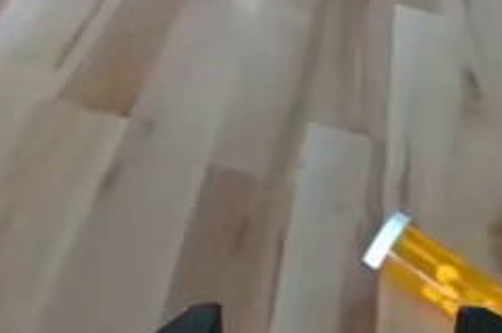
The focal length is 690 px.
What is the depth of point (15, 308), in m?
0.264
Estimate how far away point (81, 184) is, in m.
0.311
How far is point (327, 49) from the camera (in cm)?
41.8
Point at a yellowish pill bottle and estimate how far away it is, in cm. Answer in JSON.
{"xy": [403, 253], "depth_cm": 30.4}
